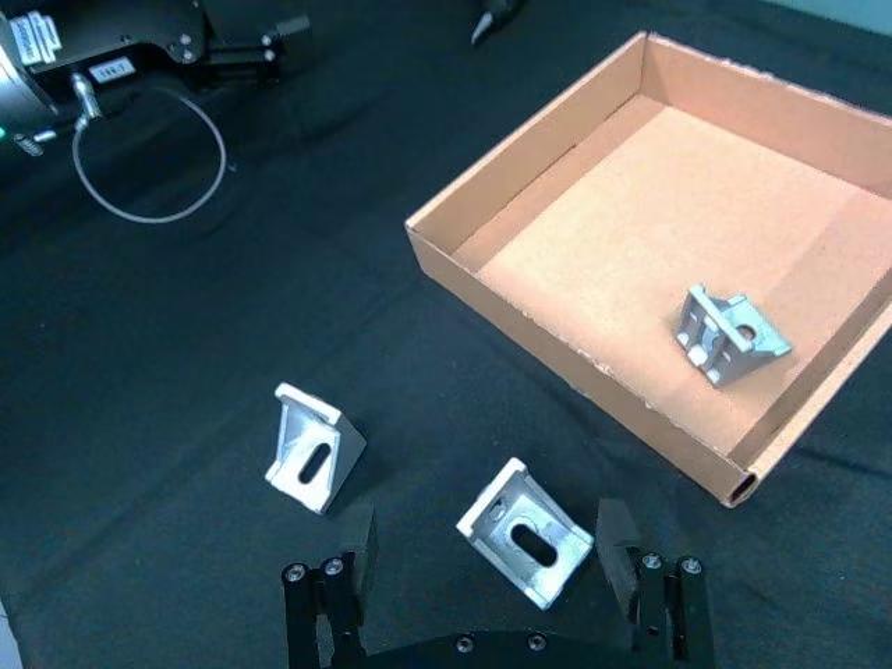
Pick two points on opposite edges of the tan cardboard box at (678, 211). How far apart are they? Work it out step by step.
True size ≈ 20.3 cm
Opposite edges: (545, 108), (864, 356)
Size in pixels = √((864 - 545)² + (356 - 108)²) = 404 px
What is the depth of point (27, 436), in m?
0.309
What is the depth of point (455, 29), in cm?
44.2
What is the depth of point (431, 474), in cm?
25.7
